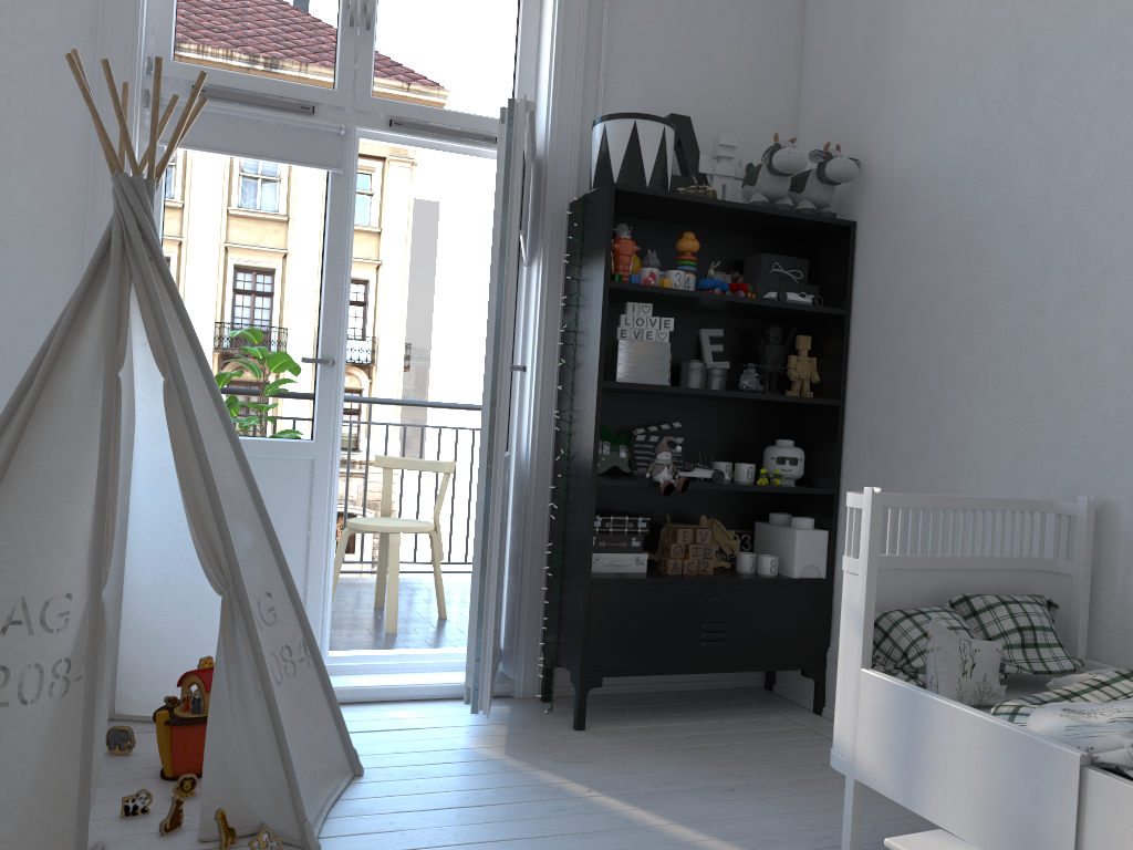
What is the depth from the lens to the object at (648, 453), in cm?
336.1
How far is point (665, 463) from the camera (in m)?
3.025
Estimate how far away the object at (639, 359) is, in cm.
315.8
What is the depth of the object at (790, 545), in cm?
342.0
